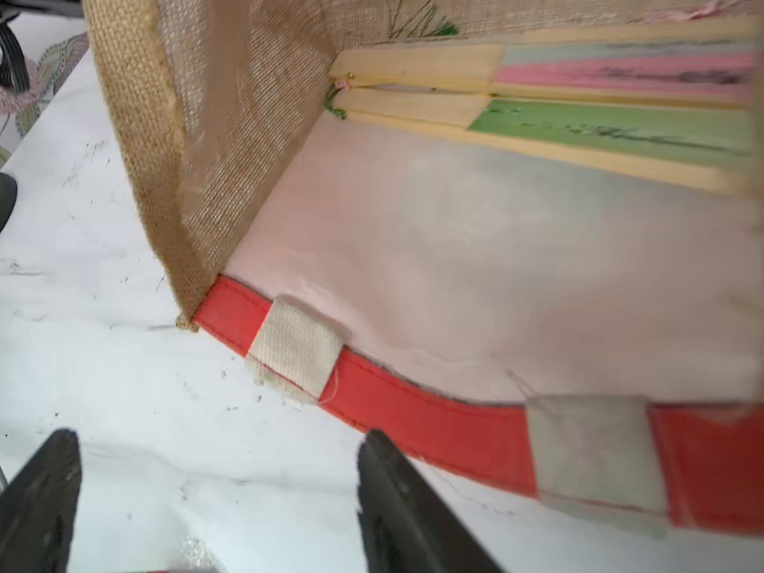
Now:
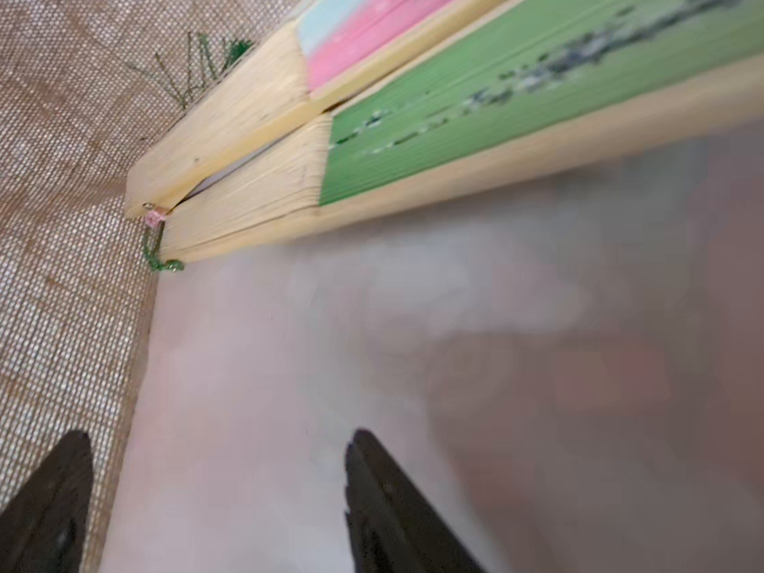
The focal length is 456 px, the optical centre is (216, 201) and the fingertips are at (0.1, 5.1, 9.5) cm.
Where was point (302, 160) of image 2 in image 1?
[467, 107]
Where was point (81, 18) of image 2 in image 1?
out of view
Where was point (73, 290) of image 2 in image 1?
[292, 85]
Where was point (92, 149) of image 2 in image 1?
[320, 17]
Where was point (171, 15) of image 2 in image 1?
out of view
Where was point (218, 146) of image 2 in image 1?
[421, 73]
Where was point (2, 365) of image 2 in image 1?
[257, 95]
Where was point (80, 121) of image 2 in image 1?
out of view
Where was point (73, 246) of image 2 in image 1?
[302, 64]
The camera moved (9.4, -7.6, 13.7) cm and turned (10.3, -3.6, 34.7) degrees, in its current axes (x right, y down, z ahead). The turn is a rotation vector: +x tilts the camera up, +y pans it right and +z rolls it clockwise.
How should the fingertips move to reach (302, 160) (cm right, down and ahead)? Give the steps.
In image 1: (467, 107)
Lens distortion: small
With the camera's turn undone = (467, 107) rotated by (-10.3, 3.6, -34.7) degrees = (417, 53)
Disparity in x = 417 - 302 = 115 px
Pixels from centre = 417 - 216 = 201 px
Depth = (focal length * move right - pixels from centre * move ahead) / disparity = (456 * 9.4 - 201 * 13.7) / 115 = (4286.4 - 2753.7) / 115 = 1532.7 / 115 = 13.3 cm
Right of the camera = (x - centre x) * depth / focal length = (302 - 216) * 13.3 / 456 = 2.5 cm
Down from the camera = (y - centre y) * depth / focal length = (160 - 201) * 13.3 / 456 = -1.2 cm
From the fingertips = (right, down, depth) - fingertips = (2.5, -1.2, 13.3) - (0.1, 5.1, 9.5) = (2.4, -6.3, 3.8) cm
Between the fingers? no
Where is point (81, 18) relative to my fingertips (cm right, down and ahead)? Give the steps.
In image 1: out of view, so can't triangulate
Depth by eye: about 19.0 cm
Right of the camera: about -5.6 cm
Down from the camera: about -7.1 cm
From the fingertips = (right, down, depth) - fingertips = (-5.6, -7.1, 19.0) - (0.1, 5.1, 9.5) = (-5.7, -12.2, 9.5) cm
Between the fingers? no
